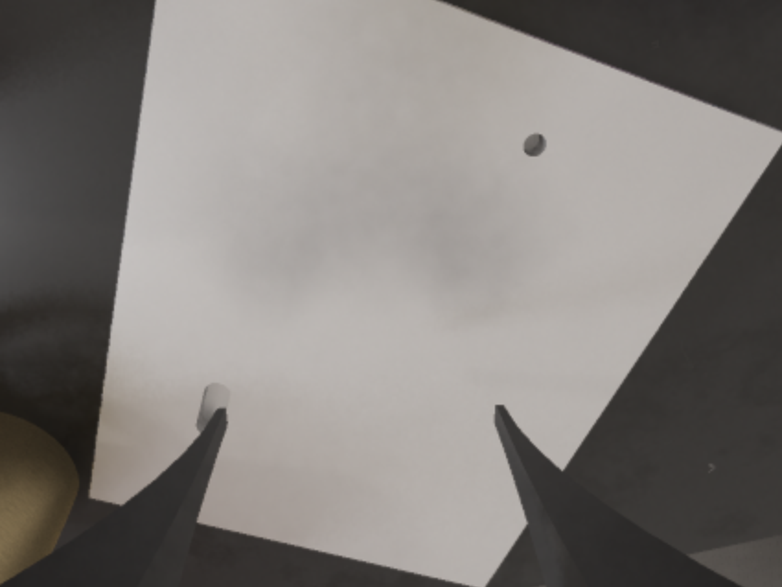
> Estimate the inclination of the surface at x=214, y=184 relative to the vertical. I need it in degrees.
90
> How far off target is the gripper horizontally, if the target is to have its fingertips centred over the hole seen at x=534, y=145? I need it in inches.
3.4
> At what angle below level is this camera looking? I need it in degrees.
62
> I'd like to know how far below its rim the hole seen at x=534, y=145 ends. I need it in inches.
0.3
